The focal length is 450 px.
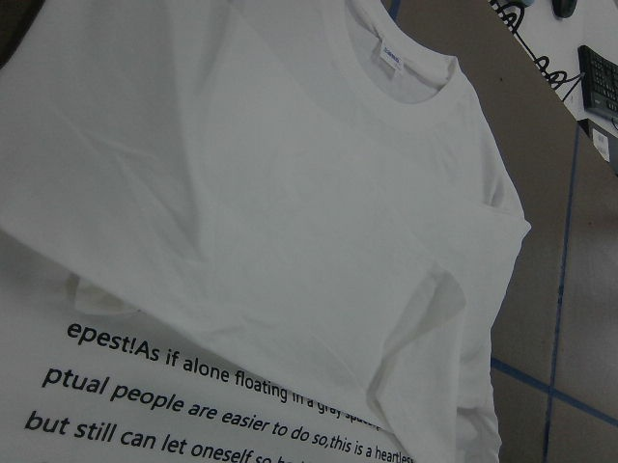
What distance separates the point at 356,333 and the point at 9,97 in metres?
0.263

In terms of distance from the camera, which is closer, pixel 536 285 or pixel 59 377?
pixel 59 377

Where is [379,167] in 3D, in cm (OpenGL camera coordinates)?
(5.9, 5.7, -38.1)

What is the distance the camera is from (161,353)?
0.817 feet

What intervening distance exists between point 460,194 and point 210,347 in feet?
0.989

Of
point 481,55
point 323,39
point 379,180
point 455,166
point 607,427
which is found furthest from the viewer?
point 607,427

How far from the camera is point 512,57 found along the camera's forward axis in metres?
0.562

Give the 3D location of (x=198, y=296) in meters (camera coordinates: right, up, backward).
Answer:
(-0.065, -0.037, -0.264)

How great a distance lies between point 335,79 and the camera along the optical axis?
359 millimetres

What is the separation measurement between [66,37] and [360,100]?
0.222 m

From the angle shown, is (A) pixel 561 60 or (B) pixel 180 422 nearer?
(B) pixel 180 422

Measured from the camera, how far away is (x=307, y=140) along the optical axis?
33.4 cm

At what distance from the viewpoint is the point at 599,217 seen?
70.8cm

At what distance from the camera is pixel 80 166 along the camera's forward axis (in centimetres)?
23.0

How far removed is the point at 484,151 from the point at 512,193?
0.212 feet

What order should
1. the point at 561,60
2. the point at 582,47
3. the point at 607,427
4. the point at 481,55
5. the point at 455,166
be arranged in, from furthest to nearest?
1. the point at 582,47
2. the point at 561,60
3. the point at 607,427
4. the point at 481,55
5. the point at 455,166

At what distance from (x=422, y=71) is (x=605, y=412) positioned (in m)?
0.575

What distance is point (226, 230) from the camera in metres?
0.282

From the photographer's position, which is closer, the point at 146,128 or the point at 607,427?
the point at 146,128

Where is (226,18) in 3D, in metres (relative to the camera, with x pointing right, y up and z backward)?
(-0.055, 0.144, -0.299)

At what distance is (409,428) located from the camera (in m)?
0.370

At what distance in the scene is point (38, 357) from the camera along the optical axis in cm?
21.3

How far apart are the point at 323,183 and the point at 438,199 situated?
0.145 metres
